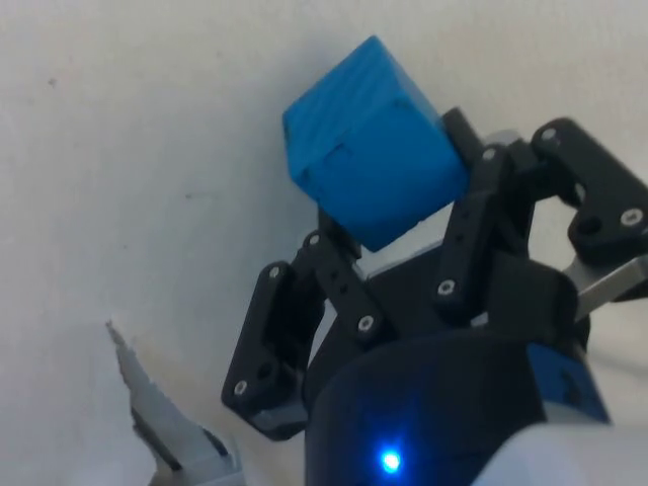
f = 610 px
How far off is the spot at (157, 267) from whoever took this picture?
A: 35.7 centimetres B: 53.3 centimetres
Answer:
A
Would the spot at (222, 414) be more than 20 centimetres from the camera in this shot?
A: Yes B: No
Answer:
A
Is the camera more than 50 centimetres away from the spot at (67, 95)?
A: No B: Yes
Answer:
A
